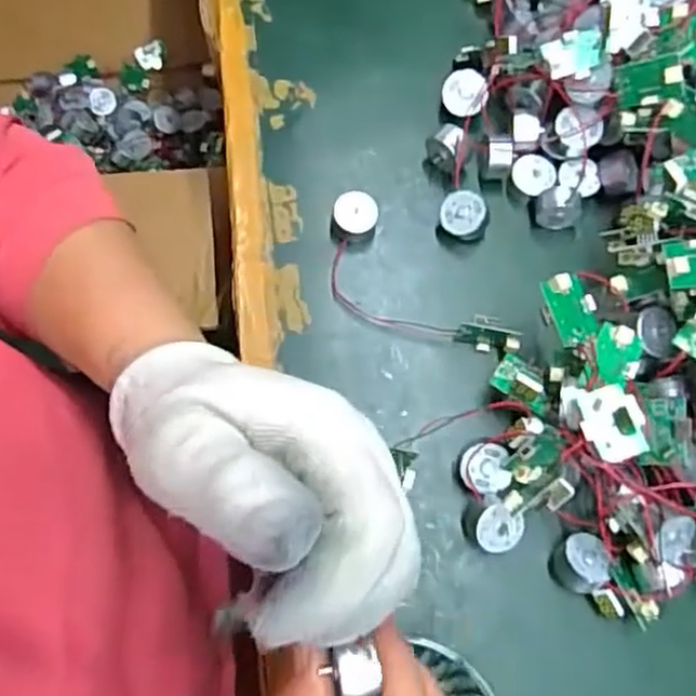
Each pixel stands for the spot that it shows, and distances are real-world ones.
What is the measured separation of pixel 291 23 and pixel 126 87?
0.348 m

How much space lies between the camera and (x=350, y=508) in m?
0.176

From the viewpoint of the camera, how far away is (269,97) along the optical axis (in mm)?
412

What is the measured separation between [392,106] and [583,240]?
129 millimetres

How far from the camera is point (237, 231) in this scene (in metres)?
0.384

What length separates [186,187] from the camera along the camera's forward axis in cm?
49.7

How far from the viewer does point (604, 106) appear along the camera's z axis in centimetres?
36.4

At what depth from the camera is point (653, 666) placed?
0.343 m

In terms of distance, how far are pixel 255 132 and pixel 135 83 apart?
378 mm

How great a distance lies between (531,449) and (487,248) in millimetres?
123

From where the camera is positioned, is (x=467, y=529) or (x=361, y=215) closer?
(x=467, y=529)

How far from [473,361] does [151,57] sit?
0.527 metres

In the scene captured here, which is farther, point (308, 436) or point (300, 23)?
point (300, 23)

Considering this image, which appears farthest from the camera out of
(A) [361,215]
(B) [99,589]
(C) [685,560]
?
(A) [361,215]

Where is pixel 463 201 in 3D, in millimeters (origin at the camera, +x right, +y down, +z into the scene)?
(59, -75, 376)

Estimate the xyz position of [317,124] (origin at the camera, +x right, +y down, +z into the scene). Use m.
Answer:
(-0.017, -0.125, 0.410)

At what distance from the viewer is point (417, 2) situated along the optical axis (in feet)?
1.441

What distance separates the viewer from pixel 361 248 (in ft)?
1.293

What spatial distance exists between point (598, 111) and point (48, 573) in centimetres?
32.5

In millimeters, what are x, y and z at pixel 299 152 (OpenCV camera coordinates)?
(-26, -107, 401)

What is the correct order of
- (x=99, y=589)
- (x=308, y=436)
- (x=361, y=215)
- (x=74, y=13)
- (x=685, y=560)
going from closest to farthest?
1. (x=308, y=436)
2. (x=99, y=589)
3. (x=685, y=560)
4. (x=361, y=215)
5. (x=74, y=13)

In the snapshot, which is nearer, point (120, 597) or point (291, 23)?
point (120, 597)

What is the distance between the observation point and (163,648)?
1.048 feet
